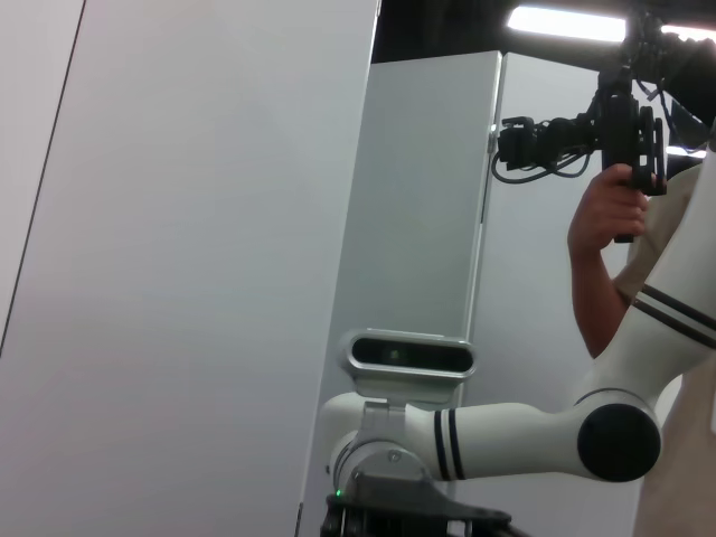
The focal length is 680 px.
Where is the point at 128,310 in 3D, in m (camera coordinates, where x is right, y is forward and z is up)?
(-0.283, 0.872, -0.049)

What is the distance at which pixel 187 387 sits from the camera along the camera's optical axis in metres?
0.86

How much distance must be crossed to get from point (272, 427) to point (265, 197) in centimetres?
30.8

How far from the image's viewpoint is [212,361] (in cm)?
87.7

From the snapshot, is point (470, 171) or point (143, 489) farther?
point (470, 171)

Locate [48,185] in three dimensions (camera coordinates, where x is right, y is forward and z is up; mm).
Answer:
(-388, 885, 112)

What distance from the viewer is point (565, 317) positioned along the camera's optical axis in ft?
4.67

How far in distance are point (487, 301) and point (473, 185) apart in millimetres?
270

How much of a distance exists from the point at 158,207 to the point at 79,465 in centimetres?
33.6

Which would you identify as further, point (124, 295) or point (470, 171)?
point (470, 171)

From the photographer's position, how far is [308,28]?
3.240 feet

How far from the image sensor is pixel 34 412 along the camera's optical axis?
2.708 feet

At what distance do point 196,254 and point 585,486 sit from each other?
93.3 cm

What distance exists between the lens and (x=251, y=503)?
852 millimetres

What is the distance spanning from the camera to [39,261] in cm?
86.4

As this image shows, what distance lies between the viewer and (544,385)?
1397mm
